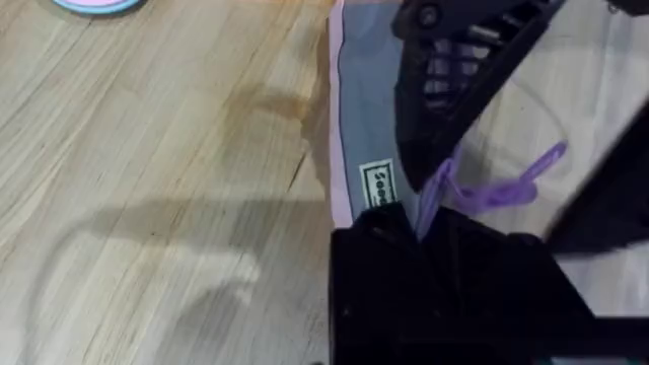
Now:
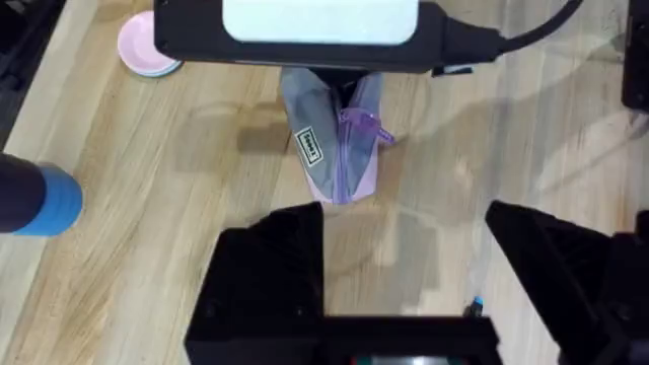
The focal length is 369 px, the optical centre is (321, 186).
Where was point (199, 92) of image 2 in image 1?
[161, 59]
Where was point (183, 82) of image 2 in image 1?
[135, 34]
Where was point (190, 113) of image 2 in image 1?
[138, 89]
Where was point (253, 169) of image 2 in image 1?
[231, 206]
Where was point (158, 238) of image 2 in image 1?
[29, 308]
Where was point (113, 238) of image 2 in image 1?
out of view
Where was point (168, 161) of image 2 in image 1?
[81, 166]
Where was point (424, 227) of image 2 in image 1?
hidden
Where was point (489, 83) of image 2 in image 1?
[582, 141]
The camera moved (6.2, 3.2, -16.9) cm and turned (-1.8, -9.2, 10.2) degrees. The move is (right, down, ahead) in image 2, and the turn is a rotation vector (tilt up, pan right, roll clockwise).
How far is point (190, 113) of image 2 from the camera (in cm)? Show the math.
Match in image 1: (138, 89)
Lens distortion: small
With the camera's turn undone = (138, 89) rotated by (1.8, 9.2, -10.2) degrees = (192, 110)
Disparity in y = 110 - 113 = -3 px, too small to triangulate
Depth ≈ 43.8 cm
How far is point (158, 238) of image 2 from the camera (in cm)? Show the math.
Match in image 1: (29, 308)
Lens distortion: small
With the camera's turn undone = (29, 308) rotated by (1.8, 9.2, -10.2) degrees = (139, 323)
Disparity in y = 323 - 238 = 85 px
Pixels from centre = 323 - 186 = 137 px
Depth = (focal length × move down - pixels from centre × move ahead) / disparity = (369 × 3.2 - 137 × (-16.9)) / 85 = (1180.8 - (-2315.3)) / 85 = 3496.1 / 85 = 41.1 cm
